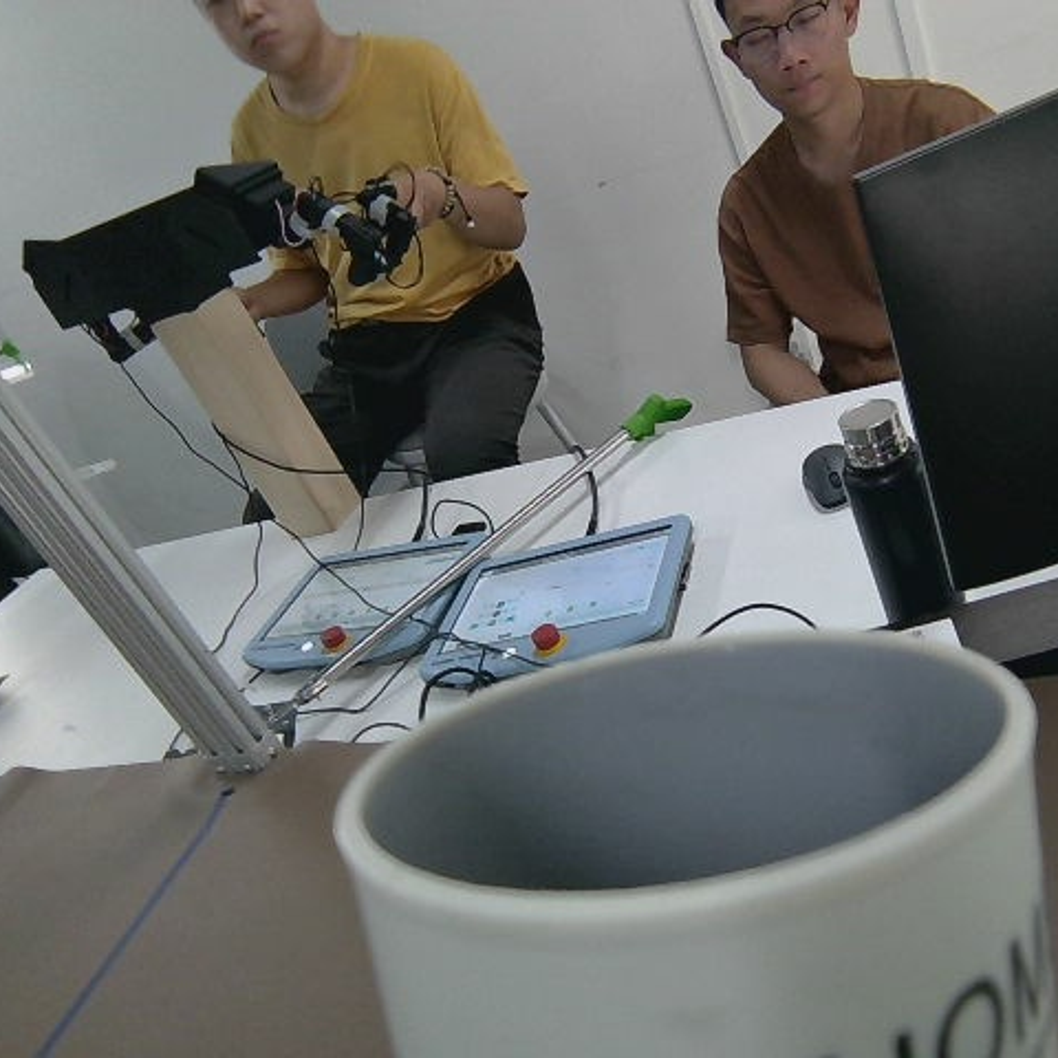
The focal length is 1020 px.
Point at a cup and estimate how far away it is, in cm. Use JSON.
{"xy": [735, 847], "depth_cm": 16.0}
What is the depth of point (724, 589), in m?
1.097
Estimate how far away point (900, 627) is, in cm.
84.1
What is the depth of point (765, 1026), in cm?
9.4
